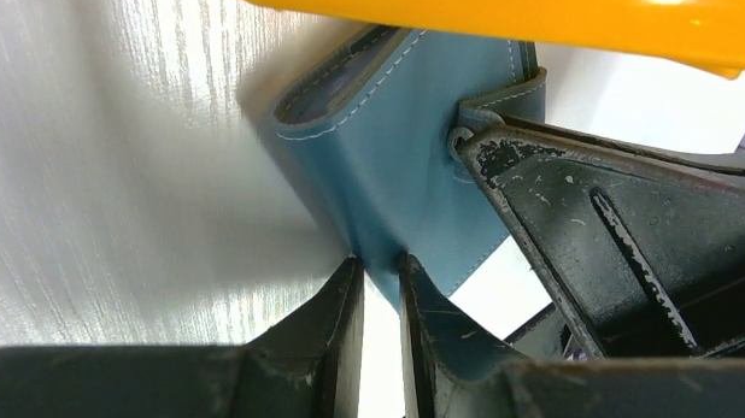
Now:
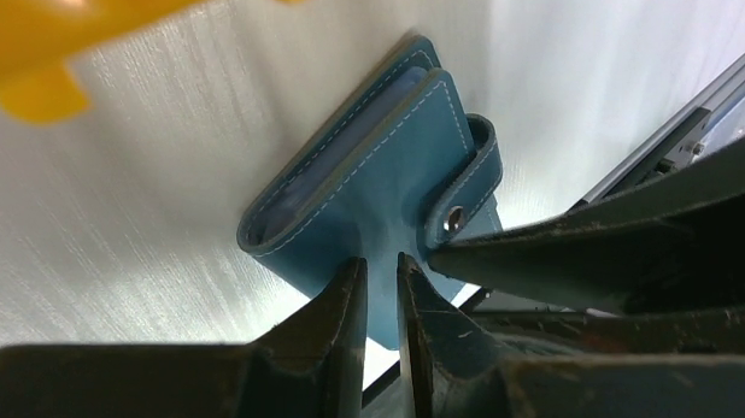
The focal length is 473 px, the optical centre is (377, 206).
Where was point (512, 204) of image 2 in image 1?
hidden
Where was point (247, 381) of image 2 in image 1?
on the gripper
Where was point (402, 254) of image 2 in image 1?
moved
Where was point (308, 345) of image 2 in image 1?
on the gripper
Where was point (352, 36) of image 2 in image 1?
hidden
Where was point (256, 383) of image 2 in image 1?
on the gripper
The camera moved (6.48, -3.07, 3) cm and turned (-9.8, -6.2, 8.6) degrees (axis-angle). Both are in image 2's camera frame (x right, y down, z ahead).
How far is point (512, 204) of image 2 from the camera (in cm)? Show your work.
In image 1: hidden, so can't triangulate
Estimated depth ≈ 24.2 cm
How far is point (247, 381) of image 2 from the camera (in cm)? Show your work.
In image 1: it moves with the camera, so can't triangulate
Estimated depth ≈ 3.6 cm
